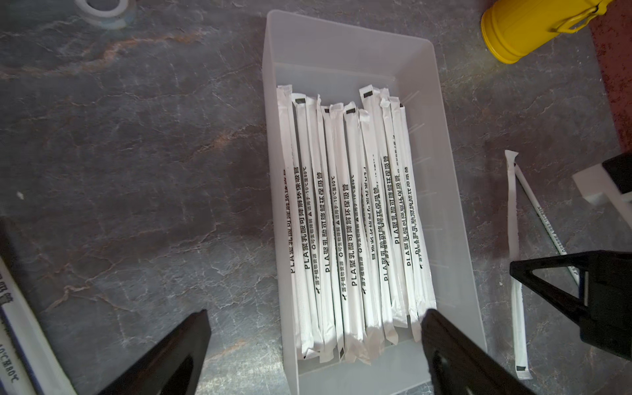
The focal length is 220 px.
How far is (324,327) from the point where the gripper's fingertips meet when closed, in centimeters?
12.3

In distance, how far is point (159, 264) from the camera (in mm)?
180

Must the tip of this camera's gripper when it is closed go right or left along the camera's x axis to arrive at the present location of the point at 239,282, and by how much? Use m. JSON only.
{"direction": "left", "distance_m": 0.065}

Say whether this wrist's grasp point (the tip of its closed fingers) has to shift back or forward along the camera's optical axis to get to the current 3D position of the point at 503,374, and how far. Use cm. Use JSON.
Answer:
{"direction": "back", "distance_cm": 3.4}

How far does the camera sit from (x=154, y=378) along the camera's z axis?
65 mm

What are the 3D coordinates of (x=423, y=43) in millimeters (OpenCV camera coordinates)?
(116, -150, 232)

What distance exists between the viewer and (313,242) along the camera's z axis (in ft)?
0.691

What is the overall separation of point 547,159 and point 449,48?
0.761ft

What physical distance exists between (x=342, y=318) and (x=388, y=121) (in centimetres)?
20.3

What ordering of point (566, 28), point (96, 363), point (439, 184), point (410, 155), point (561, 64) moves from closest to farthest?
point (96, 363), point (439, 184), point (410, 155), point (566, 28), point (561, 64)

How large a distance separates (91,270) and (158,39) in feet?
0.637

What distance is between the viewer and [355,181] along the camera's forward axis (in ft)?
0.767

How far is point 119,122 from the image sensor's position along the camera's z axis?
0.187 meters

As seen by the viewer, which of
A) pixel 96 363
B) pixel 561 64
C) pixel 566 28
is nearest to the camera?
pixel 96 363

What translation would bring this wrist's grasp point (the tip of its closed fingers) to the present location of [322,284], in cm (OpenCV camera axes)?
(0.8, 2.8, 11.3)

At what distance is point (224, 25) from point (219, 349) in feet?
0.939

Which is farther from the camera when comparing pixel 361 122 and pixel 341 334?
pixel 361 122

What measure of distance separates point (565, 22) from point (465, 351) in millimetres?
434

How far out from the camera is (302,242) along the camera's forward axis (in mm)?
208

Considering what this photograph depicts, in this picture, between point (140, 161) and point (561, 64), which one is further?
point (561, 64)

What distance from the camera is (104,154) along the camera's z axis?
0.591 ft

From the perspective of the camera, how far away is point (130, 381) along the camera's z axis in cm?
6.1

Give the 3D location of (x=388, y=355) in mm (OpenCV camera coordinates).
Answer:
(76, 149, 222)

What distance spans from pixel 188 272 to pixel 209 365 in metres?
0.072

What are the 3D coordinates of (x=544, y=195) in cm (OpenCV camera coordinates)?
(35.7, -0.1, 34.0)

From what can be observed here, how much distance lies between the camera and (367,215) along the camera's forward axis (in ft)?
0.767

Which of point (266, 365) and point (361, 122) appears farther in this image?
point (361, 122)
